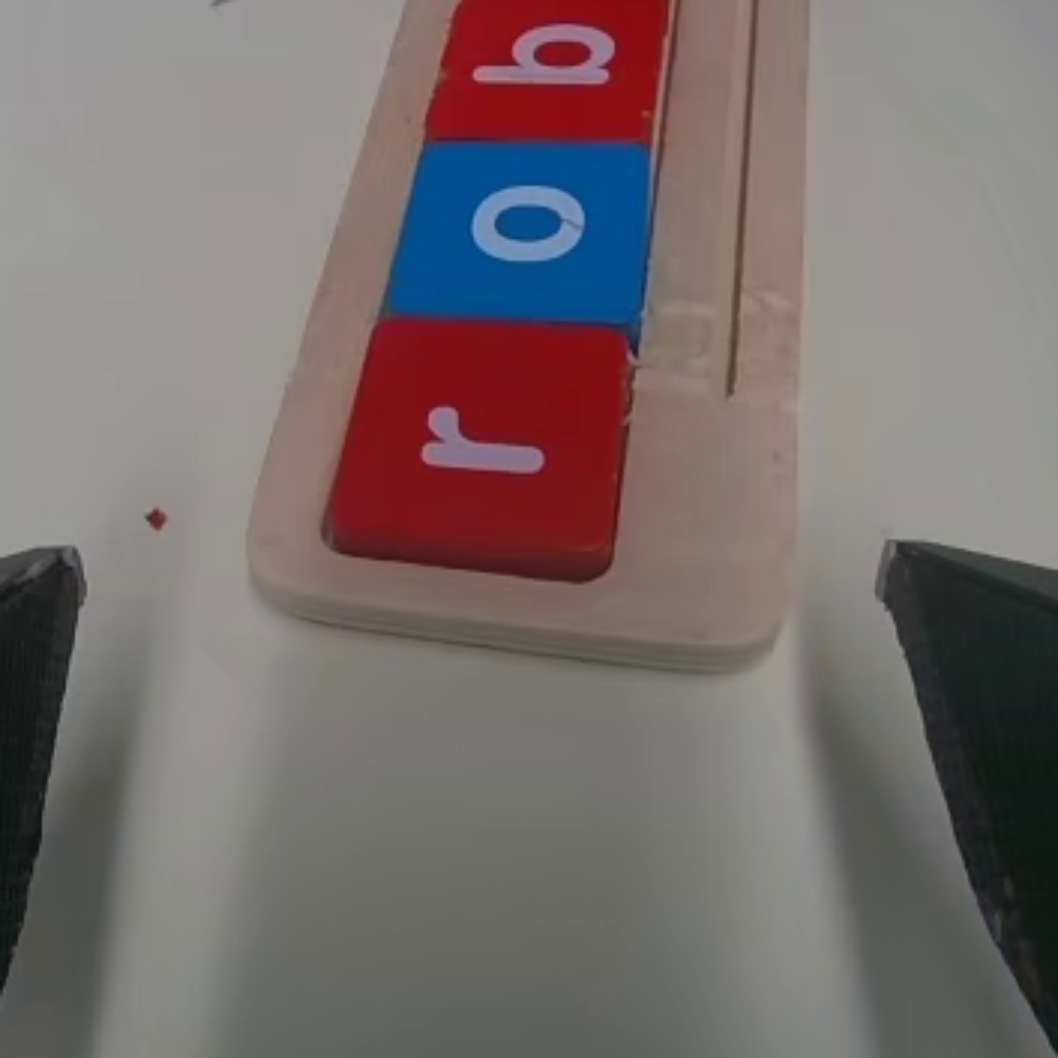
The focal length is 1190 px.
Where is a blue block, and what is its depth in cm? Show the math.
Pixel: (520, 232)
Edges: (406, 217), (647, 244)
Apparent size = √((647 − 406)² + (244 − 217)²) = 243 px
True size ≈ 2.9 cm
Distance = focal length × true size ÷ apparent size = 1190 × 2.9 ÷ 243 = 14.2 cm
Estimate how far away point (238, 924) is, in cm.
11.0
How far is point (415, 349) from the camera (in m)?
0.131
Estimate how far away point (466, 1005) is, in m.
0.104
